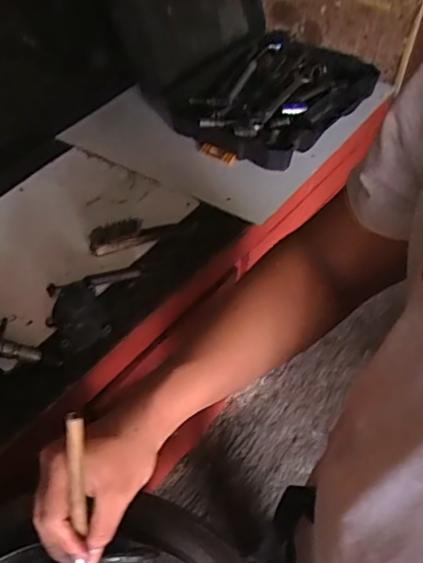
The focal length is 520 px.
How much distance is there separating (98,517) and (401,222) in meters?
0.286

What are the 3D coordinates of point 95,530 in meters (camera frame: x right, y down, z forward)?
(-0.086, 0.186, 0.359)

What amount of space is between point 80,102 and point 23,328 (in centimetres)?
61.4

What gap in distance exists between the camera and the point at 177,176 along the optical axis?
1.135 m

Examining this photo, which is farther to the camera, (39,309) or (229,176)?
(229,176)

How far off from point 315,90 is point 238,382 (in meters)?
0.965

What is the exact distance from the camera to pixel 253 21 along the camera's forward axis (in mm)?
1417

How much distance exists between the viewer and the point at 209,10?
1251 millimetres

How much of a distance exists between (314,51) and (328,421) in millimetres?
959

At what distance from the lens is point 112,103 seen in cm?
128.4

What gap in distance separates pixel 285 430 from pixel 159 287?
730 millimetres

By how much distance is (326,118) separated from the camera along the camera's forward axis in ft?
3.869

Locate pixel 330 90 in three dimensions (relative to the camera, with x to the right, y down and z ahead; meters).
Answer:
(0.254, -0.413, 1.253)

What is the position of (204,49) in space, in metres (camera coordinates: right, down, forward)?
(-0.026, -0.533, 1.297)

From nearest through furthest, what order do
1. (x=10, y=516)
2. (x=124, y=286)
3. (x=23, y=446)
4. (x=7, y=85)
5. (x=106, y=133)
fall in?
1. (x=10, y=516)
2. (x=23, y=446)
3. (x=124, y=286)
4. (x=7, y=85)
5. (x=106, y=133)

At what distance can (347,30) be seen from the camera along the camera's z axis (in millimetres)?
1367

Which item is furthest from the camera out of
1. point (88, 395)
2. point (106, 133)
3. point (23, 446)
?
point (106, 133)

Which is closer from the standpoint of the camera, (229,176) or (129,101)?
(229,176)

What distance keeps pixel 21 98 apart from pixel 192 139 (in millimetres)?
376

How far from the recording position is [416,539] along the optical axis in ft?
0.943

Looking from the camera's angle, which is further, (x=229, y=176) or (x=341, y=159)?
(x=341, y=159)

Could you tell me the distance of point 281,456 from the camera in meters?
1.406

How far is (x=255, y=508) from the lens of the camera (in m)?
1.284
